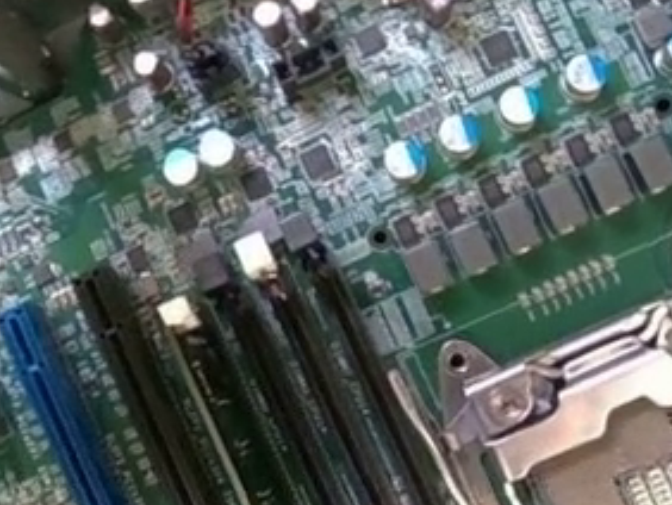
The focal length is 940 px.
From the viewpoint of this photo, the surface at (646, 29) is 0.209 metres away.
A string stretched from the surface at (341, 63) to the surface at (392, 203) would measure 0.032 metres.
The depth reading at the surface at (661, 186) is 0.203 metres.
